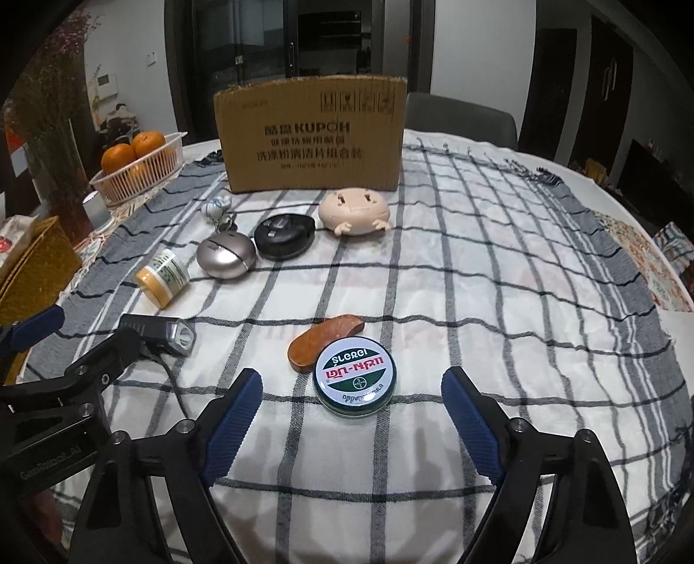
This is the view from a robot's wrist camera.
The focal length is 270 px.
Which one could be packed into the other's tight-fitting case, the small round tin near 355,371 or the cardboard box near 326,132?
the small round tin
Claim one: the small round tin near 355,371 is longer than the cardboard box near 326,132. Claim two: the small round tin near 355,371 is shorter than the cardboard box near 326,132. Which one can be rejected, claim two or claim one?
claim one
